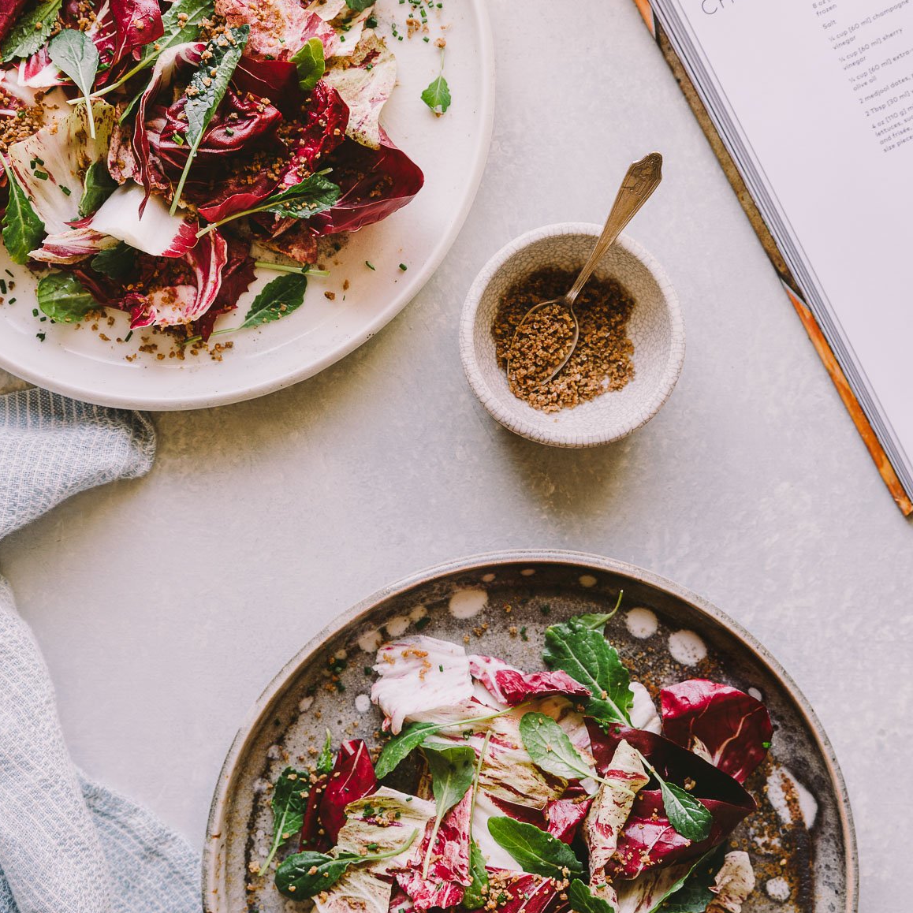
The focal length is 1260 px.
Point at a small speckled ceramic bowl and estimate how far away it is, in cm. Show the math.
Position in the image: (642, 332)
Edge pixels: (478, 277), (669, 393)
Apparent size = sqrt((669 - 478)^2 + (393 - 277)^2) = 223 px
Real size ≈ 9.1 cm
Depth = focal length * real size / apparent size = 1260 * 9.1 / 223 = 51.4 cm
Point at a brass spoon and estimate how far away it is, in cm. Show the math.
Position in the image: (603, 244)
Edge pixels: (512, 378), (657, 154)
Apparent size = sqrt((657 - 512)^2 + (378 - 154)^2) = 267 px
Real size ≈ 10.0 cm
Depth = focal length * real size / apparent size = 1260 * 10.0 / 267 = 47.2 cm
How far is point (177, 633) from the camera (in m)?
0.551
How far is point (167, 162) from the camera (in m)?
0.488
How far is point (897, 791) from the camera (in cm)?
54.9
